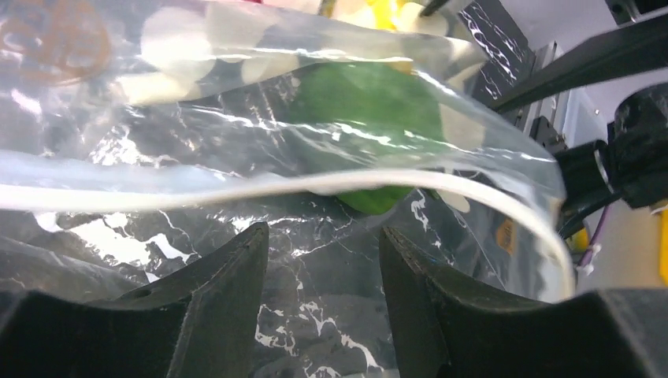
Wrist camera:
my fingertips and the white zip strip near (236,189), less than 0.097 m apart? Yes.
